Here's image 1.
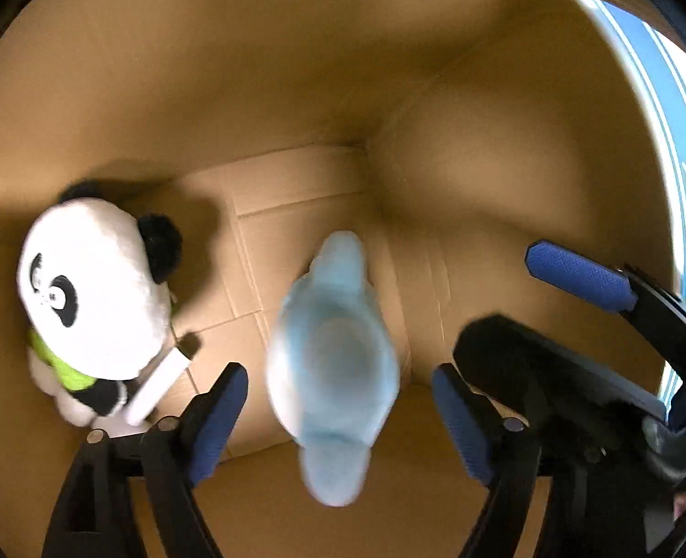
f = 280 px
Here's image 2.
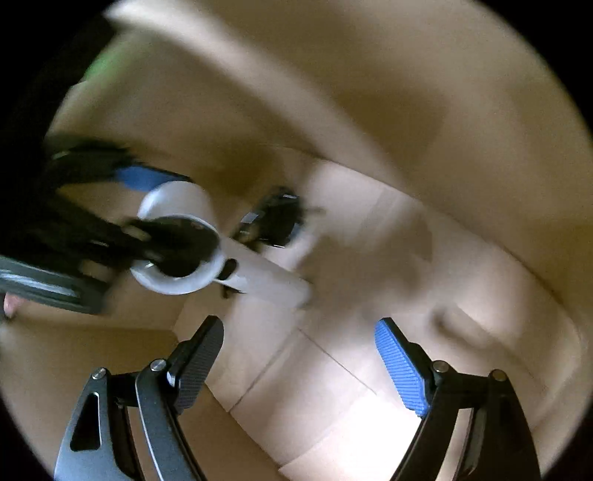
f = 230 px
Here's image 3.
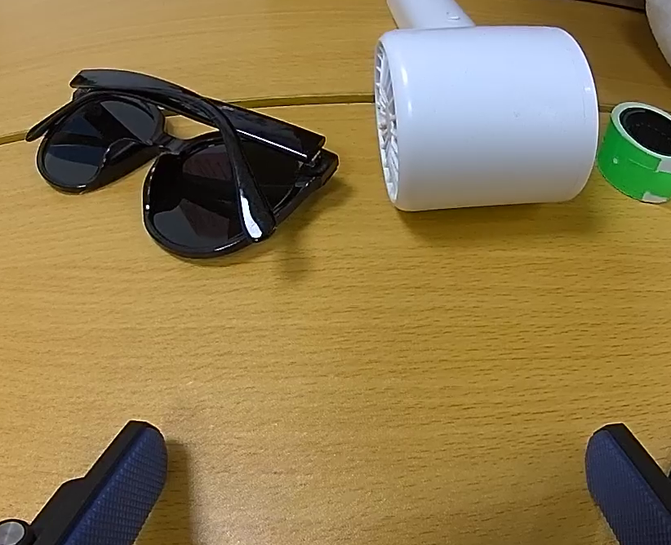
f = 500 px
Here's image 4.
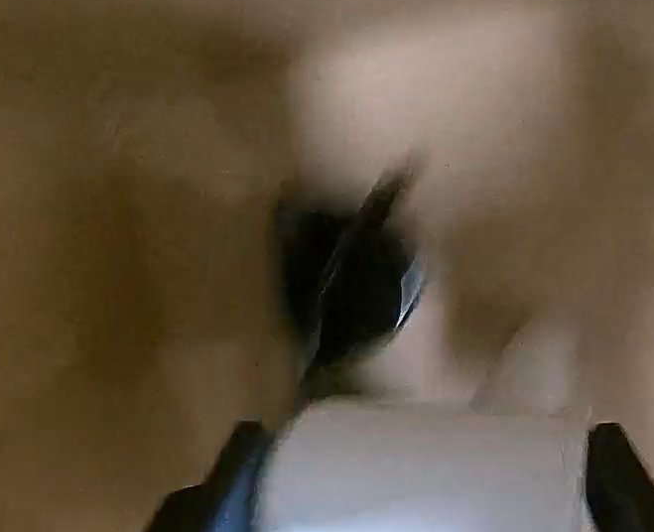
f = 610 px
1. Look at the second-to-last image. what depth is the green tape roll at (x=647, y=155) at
That's 14.4 cm.
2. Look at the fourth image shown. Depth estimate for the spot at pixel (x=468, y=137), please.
The depth is 21.7 cm.
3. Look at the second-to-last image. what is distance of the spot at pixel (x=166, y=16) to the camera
Close to 27.1 cm.
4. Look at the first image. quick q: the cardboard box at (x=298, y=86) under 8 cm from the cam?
no
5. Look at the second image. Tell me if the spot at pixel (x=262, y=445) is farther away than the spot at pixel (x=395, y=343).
yes
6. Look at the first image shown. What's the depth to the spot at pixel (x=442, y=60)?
14.7 cm.
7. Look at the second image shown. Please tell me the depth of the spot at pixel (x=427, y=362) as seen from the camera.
The depth is 7.1 cm.
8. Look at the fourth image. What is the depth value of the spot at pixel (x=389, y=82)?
Roughly 22.0 cm.
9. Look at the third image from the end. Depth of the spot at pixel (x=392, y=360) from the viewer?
I'd estimate 8.9 cm.
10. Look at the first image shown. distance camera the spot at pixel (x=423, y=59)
Looks like 14.4 cm.
